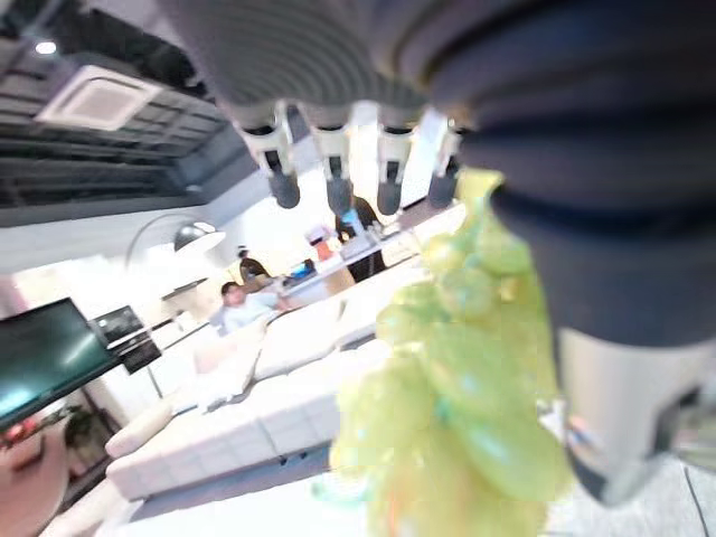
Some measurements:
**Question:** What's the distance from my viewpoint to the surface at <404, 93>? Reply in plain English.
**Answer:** I'd estimate 0.065 m.

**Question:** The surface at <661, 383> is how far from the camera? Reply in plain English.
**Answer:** 0.069 m or so.

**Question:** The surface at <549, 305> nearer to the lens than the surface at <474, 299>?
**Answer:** Yes

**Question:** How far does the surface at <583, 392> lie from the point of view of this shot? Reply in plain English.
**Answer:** That's 0.079 m.

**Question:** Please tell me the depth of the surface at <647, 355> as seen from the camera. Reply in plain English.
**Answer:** About 0.066 m.

